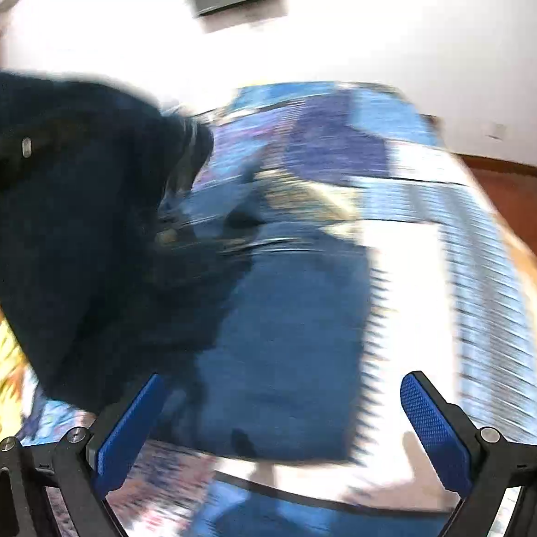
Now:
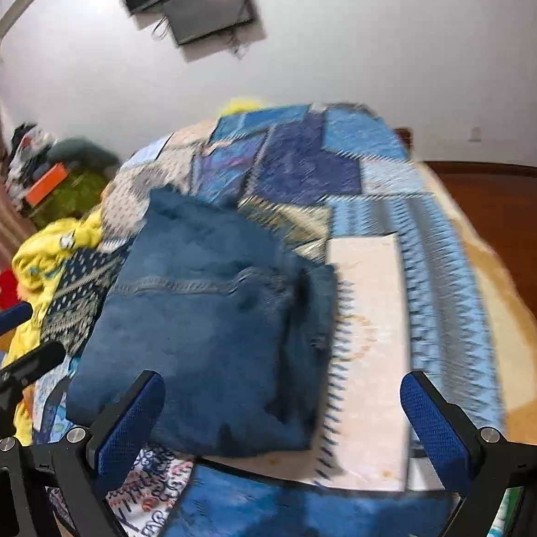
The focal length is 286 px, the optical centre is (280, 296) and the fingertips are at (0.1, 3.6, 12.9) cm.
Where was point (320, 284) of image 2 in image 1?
[350, 268]
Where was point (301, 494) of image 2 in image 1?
[332, 513]
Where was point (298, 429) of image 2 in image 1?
[327, 437]
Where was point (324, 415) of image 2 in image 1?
[357, 421]
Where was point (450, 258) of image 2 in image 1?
[492, 255]
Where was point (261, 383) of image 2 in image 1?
[283, 382]
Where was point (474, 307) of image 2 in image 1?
[517, 309]
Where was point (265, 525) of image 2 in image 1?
out of view
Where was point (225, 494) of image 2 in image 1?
[245, 514]
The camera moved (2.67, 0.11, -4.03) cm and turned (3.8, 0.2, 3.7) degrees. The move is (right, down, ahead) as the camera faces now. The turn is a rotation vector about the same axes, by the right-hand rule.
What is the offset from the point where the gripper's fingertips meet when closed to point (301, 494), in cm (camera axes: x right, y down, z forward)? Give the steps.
In image 1: (332, 513)
Lens distortion: too large to triangulate
Estimated depth: about 17.3 cm
Right of the camera: about 1.6 cm
Down from the camera: about 14.6 cm
Offset = (right, down, depth) - fingertips = (1.6, 14.6, 17.3) - (0.1, 3.6, 12.9) = (1.5, 11.0, 4.4) cm
Between the fingers? no
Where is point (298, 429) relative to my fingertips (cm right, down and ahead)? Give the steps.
In image 1: (327, 437)
Lens distortion: too large to triangulate
Estimated depth: about 19.1 cm
Right of the camera: about 1.3 cm
Down from the camera: about 9.6 cm
Offset = (right, down, depth) - fingertips = (1.3, 9.6, 19.1) - (0.1, 3.6, 12.9) = (1.2, 6.0, 6.2) cm
Between the fingers? no
